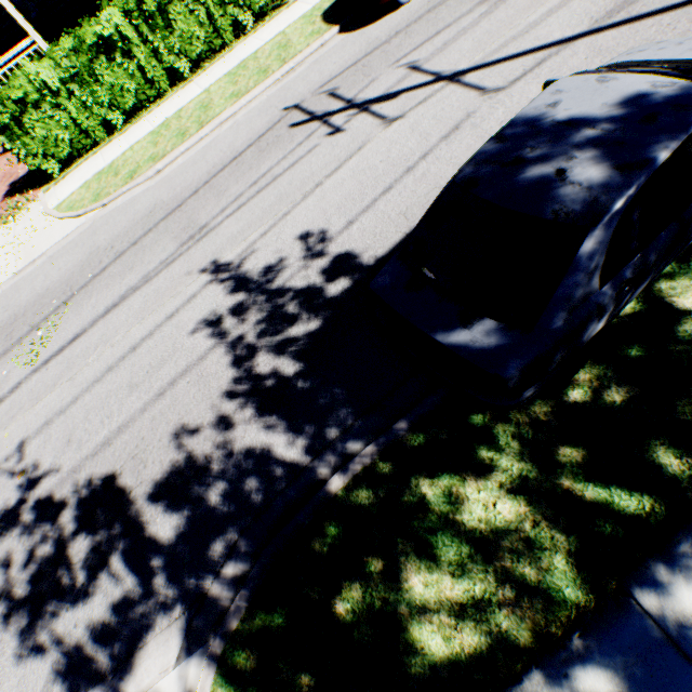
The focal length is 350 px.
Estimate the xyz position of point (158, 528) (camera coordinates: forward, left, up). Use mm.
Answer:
(4246, 2302, -2236)

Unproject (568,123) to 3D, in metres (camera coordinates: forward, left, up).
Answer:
(2.85, -1.83, 1.83)

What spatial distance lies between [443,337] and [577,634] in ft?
8.08

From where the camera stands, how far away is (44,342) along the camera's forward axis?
6.85 m

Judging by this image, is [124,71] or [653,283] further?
[124,71]

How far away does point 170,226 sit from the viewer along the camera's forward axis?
730 cm

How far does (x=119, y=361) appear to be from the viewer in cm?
587

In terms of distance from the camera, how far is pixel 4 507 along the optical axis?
523 centimetres

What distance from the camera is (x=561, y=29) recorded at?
6016 millimetres

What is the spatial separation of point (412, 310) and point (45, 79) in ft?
40.3

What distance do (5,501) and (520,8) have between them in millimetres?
12454

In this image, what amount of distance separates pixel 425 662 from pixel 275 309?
4.33m

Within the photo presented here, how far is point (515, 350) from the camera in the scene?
259 cm

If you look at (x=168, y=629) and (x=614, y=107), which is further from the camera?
(x=168, y=629)

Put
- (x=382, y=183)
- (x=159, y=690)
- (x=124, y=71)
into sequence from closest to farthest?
(x=159, y=690) → (x=382, y=183) → (x=124, y=71)

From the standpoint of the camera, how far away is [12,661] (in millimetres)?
4094

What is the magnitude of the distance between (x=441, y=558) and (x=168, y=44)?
14.0m

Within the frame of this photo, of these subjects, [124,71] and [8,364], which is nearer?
[8,364]

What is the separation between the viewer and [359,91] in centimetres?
726

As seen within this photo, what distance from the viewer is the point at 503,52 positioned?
6262 millimetres

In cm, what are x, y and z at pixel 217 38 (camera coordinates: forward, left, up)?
(1062, 393, 944)

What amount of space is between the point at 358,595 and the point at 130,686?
8.67 feet

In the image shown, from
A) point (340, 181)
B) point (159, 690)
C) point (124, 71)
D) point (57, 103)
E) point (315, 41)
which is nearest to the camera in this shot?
point (159, 690)
